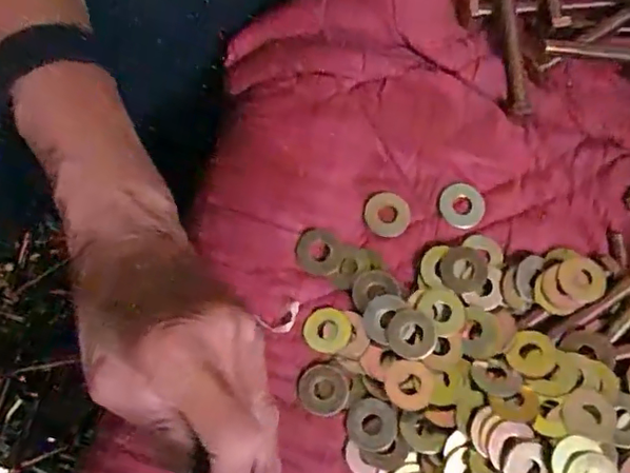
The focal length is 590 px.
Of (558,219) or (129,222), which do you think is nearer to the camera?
(129,222)

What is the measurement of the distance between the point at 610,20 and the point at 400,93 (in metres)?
0.14

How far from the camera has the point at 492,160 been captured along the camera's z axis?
1.070ft

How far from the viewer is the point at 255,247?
31.7 cm

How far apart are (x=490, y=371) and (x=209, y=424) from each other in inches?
5.82

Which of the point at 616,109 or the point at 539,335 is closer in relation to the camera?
the point at 539,335

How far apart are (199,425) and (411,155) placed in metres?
0.18

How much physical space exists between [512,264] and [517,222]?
0.95 inches

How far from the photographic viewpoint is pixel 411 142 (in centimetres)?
32.7

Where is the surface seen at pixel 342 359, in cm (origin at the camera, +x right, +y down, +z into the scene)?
(1.4, 6.3, 30.3)

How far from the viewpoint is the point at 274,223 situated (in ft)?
1.05

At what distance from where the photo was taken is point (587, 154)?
0.34 metres

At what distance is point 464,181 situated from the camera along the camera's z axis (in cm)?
32.5

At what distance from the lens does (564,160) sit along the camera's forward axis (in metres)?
0.33

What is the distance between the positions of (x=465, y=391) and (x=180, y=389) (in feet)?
0.47

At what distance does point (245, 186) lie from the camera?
12.81 inches

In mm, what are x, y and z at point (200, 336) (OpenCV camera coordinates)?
(-46, 40, 235)

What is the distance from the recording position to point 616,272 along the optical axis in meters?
0.32

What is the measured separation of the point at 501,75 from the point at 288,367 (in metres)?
0.20

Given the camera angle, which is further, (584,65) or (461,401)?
(584,65)

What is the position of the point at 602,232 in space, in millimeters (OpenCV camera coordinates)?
(158, -2, 326)
